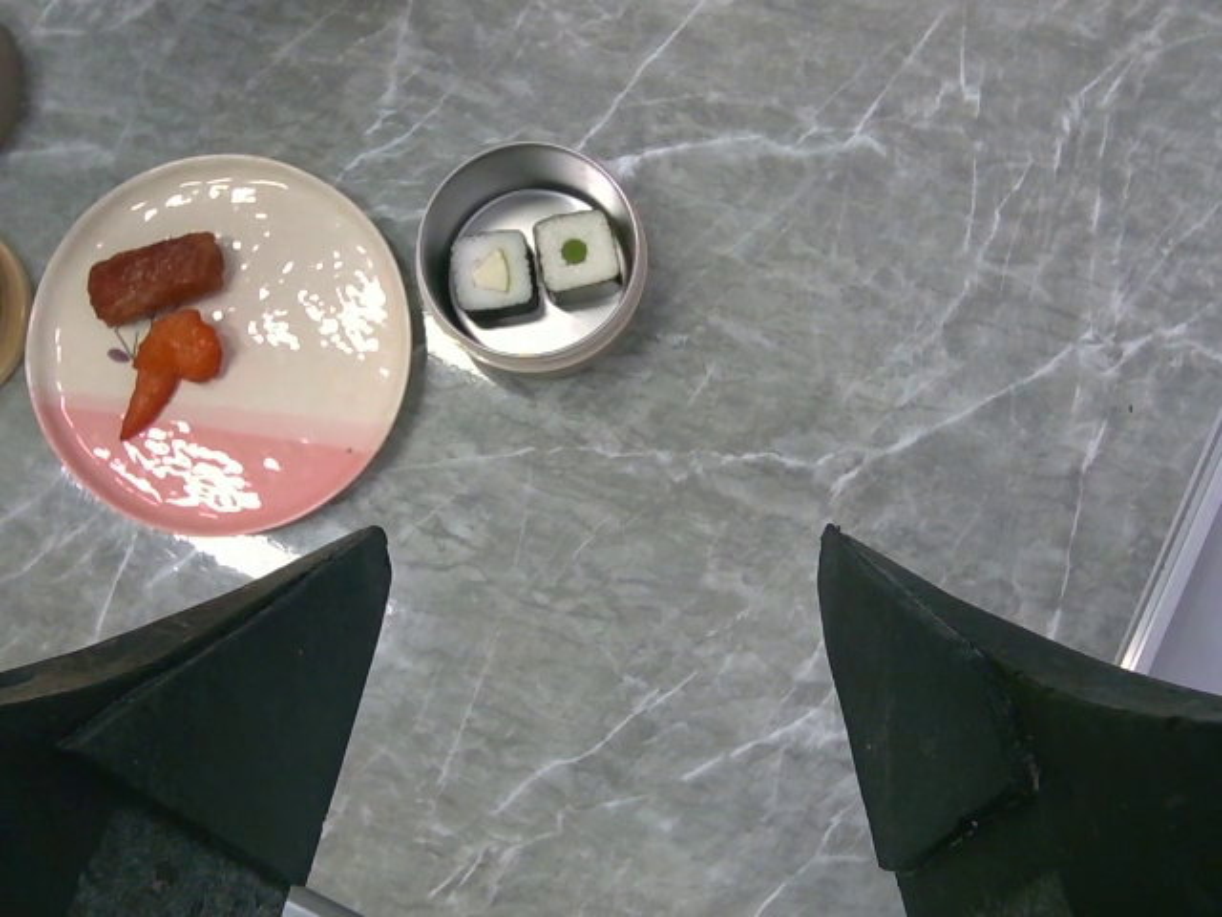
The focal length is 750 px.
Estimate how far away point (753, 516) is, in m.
0.415
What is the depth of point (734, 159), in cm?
42.9
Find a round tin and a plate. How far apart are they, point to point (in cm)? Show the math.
Round tin: at (516, 186), depth ~ 40.5 cm
Plate: at (249, 449), depth ~ 40.5 cm
Gap across the image ~ 20.4 cm
Depth gap = 40.5 - 40.5 = 0.0 cm
Total distance = sqrt(gap across the image**2 + depth gap**2) = sqrt(20.4**2 + 0.0**2) = 20.4 cm
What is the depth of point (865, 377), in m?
0.422
